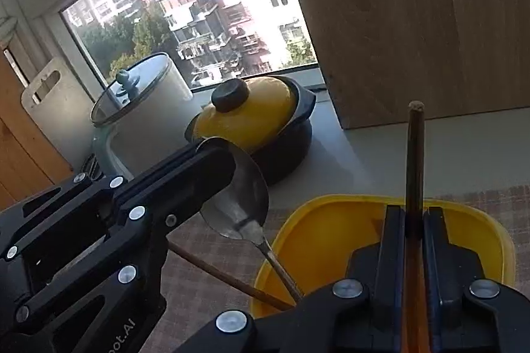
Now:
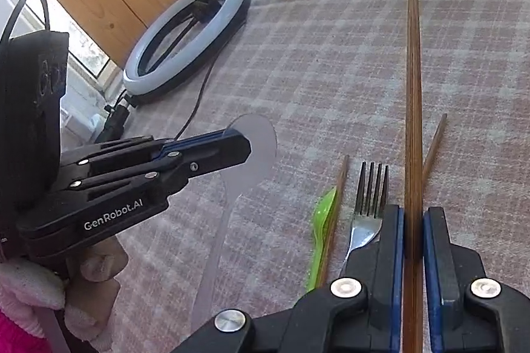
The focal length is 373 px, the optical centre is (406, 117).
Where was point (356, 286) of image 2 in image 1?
on the gripper
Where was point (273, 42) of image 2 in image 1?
hidden
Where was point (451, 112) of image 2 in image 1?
hidden
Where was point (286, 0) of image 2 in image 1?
hidden
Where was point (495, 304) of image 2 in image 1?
on the gripper
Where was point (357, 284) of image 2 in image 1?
on the gripper
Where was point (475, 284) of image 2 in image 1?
on the gripper
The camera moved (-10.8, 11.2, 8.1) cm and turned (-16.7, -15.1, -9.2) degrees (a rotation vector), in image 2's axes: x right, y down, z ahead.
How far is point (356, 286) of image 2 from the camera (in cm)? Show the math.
In image 1: it moves with the camera, so can't triangulate
Depth by eye: about 7.9 cm
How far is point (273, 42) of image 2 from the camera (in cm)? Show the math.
In image 1: hidden, so can't triangulate
Depth by eye: about 41.8 cm
